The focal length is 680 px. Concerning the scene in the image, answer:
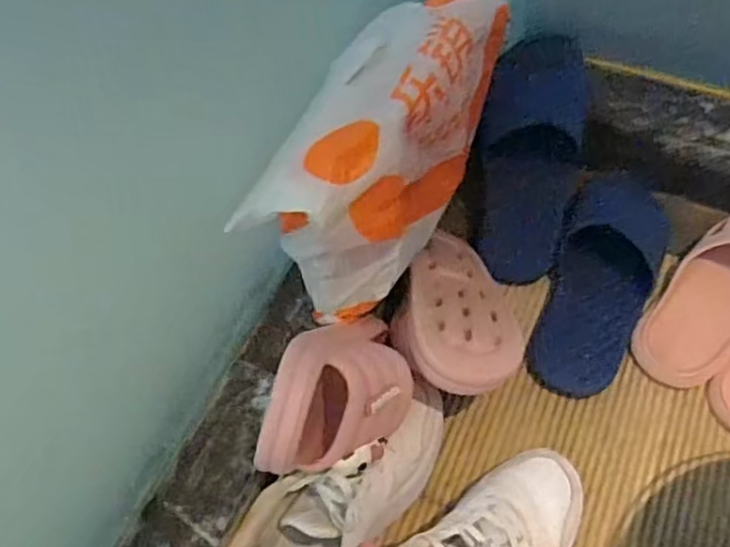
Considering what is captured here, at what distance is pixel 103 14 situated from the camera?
0.49m

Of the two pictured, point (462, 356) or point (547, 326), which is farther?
point (547, 326)

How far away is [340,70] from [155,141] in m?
0.15

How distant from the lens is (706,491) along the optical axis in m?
0.61

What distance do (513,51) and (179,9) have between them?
35.8 cm

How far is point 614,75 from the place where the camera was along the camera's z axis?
0.70m

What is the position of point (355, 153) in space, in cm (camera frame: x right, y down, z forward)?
(-0.6, -7.8, 44.5)

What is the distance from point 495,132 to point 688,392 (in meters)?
0.34

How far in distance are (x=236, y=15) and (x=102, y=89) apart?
12.8 cm

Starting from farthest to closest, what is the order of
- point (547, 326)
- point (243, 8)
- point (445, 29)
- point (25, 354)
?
point (547, 326), point (243, 8), point (445, 29), point (25, 354)

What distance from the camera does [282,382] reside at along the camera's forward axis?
0.45 m

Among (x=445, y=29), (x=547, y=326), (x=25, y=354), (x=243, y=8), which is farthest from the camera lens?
(x=547, y=326)

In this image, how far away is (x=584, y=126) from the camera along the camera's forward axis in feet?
2.35

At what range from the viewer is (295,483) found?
0.55 m

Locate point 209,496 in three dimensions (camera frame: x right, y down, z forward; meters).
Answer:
(-0.125, 0.180, 0.547)

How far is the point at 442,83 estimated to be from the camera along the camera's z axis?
49.5 cm

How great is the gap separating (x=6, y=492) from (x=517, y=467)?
1.277 ft

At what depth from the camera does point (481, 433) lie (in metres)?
0.66

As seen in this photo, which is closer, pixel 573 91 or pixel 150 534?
pixel 150 534

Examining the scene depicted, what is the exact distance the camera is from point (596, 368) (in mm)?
662

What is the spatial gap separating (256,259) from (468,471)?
11.11 inches

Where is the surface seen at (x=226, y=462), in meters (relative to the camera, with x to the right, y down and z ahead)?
(-0.114, 0.157, 0.560)

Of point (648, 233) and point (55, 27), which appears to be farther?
point (648, 233)
